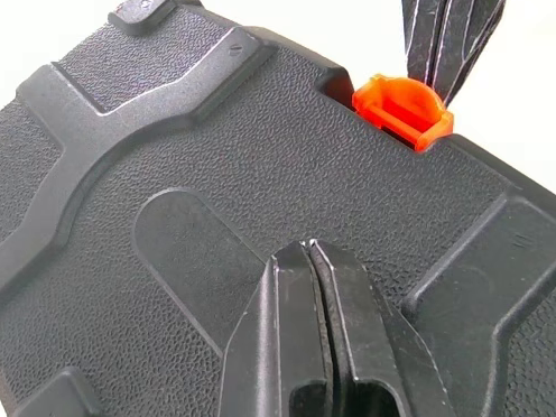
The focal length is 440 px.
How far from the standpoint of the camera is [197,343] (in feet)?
0.358

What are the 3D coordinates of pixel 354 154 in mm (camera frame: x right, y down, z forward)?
(21, -15, 124)

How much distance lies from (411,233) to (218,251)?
5.1cm

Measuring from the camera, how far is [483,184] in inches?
4.39

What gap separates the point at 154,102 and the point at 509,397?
13.8 centimetres

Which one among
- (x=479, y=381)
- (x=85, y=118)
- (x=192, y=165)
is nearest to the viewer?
(x=479, y=381)

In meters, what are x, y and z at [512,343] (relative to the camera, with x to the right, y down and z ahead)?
(0.051, 0.029, 0.094)

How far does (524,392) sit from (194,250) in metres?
0.086

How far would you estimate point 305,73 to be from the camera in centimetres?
14.5

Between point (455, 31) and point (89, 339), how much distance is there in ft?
0.442

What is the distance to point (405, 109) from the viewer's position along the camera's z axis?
127mm

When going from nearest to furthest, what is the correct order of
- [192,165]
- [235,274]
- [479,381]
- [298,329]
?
[298,329], [479,381], [235,274], [192,165]

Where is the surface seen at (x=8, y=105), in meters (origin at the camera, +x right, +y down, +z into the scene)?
(-0.113, -0.043, 0.185)

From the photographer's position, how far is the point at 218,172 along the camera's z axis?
135 millimetres

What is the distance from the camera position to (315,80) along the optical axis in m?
0.141

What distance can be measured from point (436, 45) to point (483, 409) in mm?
98

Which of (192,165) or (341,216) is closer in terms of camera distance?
(341,216)

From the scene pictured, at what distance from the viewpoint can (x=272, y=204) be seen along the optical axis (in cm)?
12.3

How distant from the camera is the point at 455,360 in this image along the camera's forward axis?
0.308 feet

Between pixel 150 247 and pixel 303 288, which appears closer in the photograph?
pixel 303 288

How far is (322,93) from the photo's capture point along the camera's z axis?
0.138 m

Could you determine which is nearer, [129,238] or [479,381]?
[479,381]
